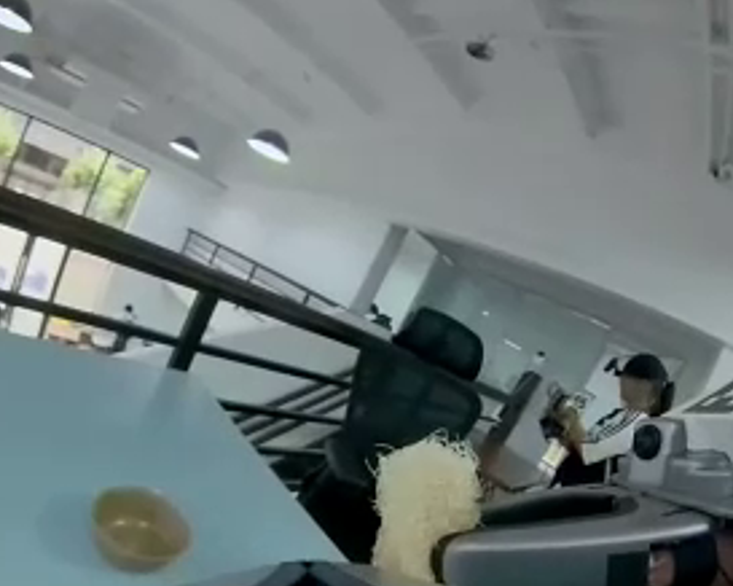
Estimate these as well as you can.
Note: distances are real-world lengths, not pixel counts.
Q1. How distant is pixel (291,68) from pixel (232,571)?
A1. about 570.6 centimetres

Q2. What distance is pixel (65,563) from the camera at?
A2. about 28.2 centimetres

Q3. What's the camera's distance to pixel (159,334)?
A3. about 105.2 centimetres

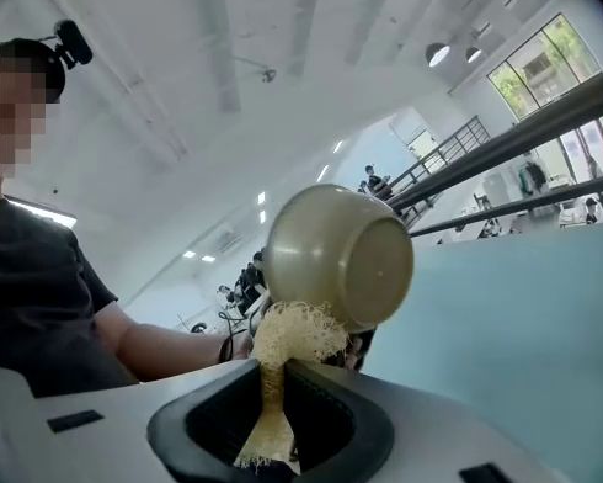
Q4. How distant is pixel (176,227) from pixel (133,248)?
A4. about 84.6 centimetres

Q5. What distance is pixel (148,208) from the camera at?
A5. about 241.8 centimetres

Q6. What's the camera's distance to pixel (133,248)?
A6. about 232.1 centimetres

